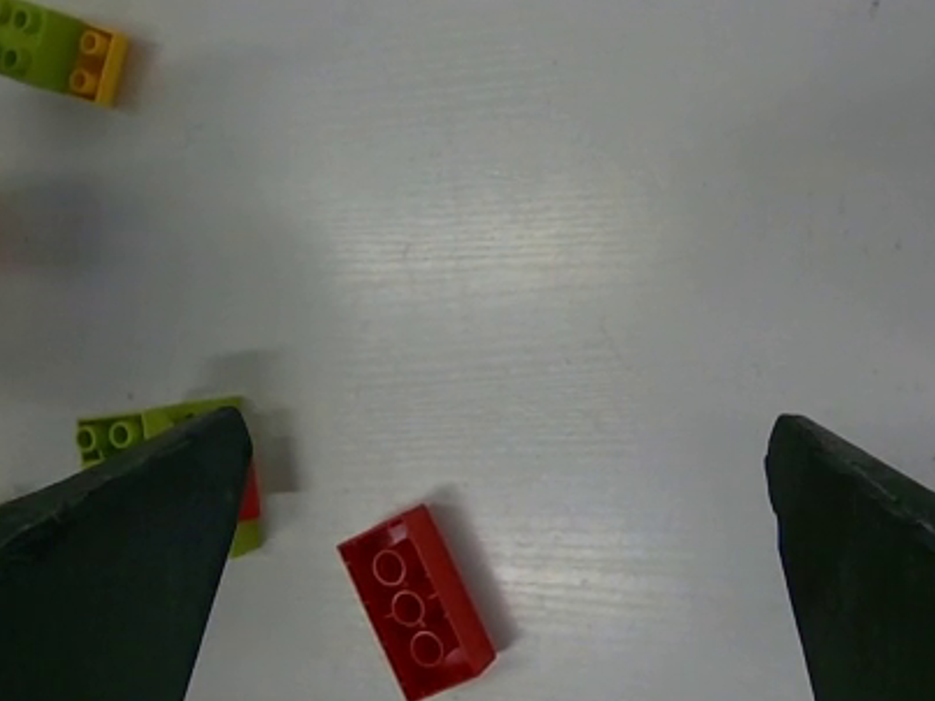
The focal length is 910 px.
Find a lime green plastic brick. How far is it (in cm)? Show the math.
Pixel: (31, 40)
Endpoints: (16, 77), (40, 4)
Span in pixels = √((40 - 16)² + (77 - 4)²) = 77 px
Actual span ≈ 3.0 cm
Distance from the camera = focal length × actual span / span in pixels = 910 × 3.0 / 77 = 35.5 cm
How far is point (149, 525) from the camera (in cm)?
11.5
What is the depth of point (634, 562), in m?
0.327
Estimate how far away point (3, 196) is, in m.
0.412
